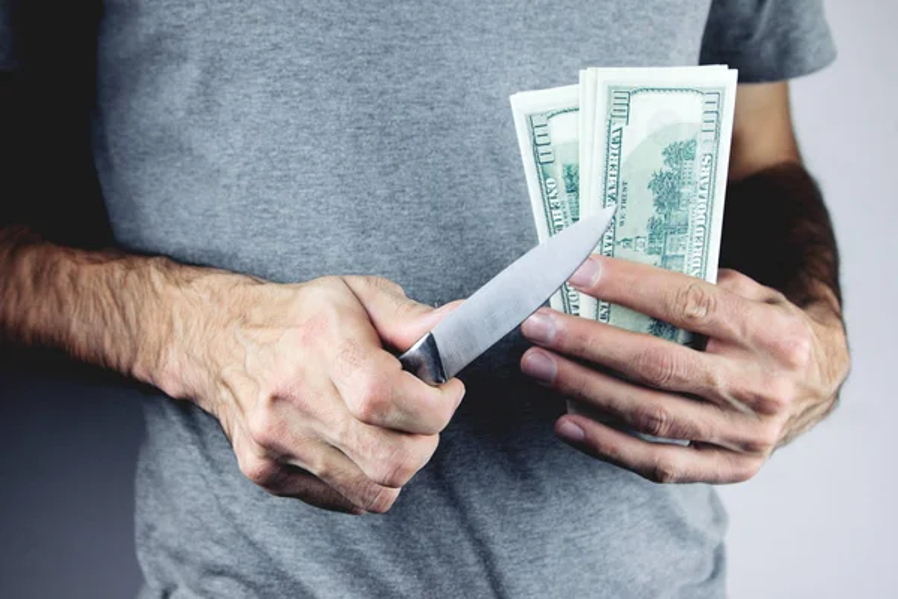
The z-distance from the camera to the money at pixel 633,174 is 42.1 cm.
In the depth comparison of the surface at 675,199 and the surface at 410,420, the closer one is the surface at 410,420.
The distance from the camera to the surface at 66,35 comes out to 43.3 cm.
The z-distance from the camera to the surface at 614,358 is 37.8 cm.
